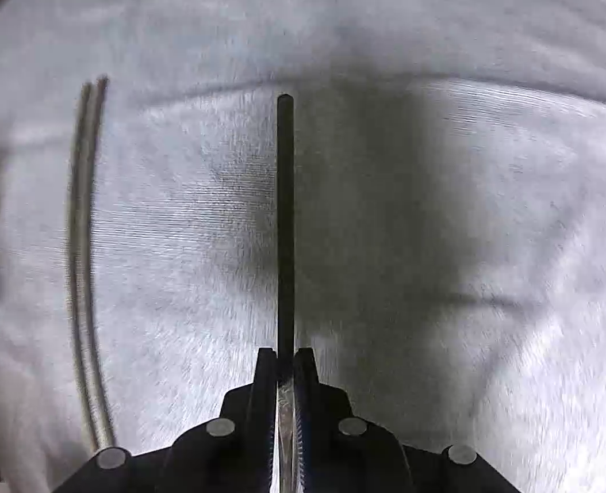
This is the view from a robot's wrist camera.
In camera coordinates, the spot at (441, 430) has a depth of 5.2 inches.
Straight-line distance, the spot at (219, 303) to the spot at (467, 201): 4.6 inches.
The camera is separated from the spot at (367, 214) by 5.8 inches.
